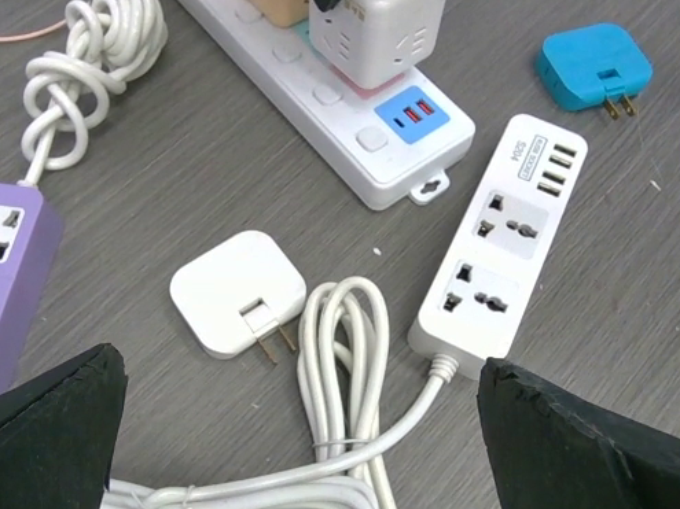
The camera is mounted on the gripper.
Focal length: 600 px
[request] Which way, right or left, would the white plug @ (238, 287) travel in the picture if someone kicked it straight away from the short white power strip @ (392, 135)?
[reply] left
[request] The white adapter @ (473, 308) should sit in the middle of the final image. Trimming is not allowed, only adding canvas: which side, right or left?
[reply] right
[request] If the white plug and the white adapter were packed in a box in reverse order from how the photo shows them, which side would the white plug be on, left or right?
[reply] right
